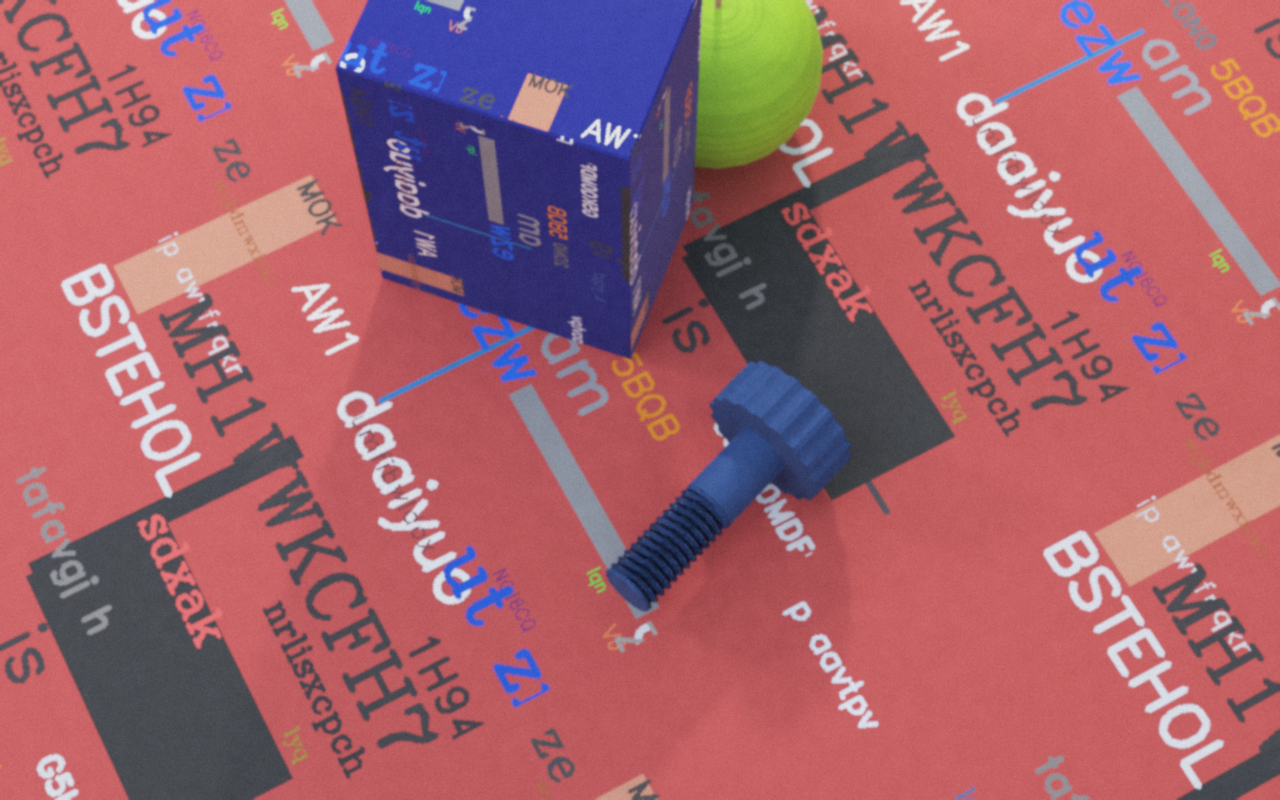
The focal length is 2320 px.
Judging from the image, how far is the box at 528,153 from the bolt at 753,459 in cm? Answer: About 13.5 centimeters.
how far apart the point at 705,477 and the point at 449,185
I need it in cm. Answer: About 12.9 centimeters.
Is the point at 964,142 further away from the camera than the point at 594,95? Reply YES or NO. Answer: YES.
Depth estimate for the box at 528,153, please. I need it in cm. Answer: About 71.3 centimeters.
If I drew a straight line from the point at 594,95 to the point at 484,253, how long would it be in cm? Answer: About 10.4 centimeters.
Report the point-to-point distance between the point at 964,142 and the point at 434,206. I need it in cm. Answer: About 21.2 centimeters.
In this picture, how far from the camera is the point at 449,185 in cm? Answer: About 75.2 centimeters.
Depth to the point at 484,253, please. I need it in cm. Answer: About 78.9 centimeters.
